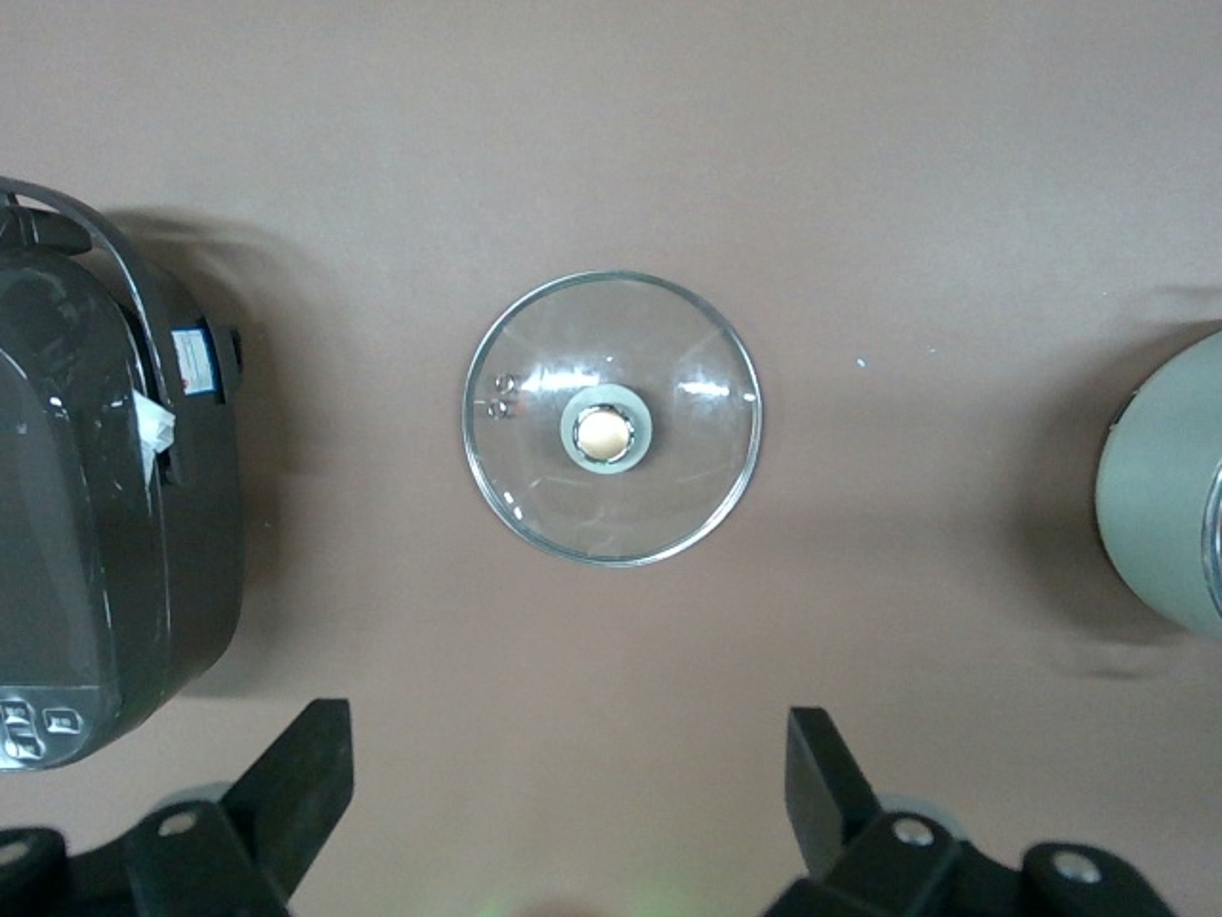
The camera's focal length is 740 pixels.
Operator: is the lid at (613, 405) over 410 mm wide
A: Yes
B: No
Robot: B: No
